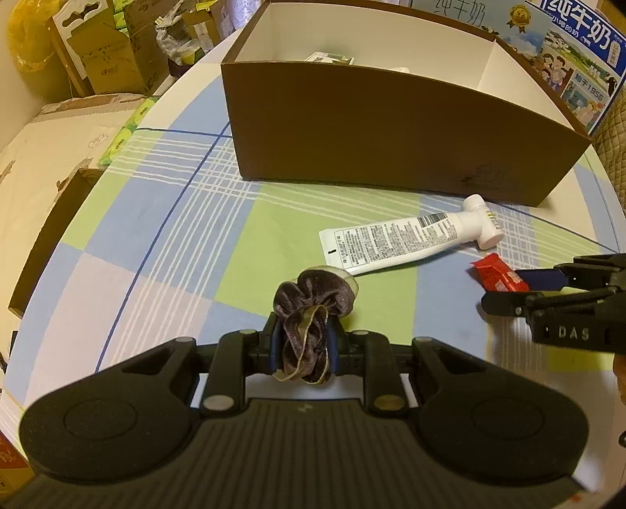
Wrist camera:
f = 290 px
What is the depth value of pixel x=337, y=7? roughly 29.1 centimetres
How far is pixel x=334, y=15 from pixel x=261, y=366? roughly 41.7 centimetres
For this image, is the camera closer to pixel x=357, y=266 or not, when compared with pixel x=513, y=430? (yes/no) no
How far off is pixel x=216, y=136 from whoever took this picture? roughly 29.7 centimetres
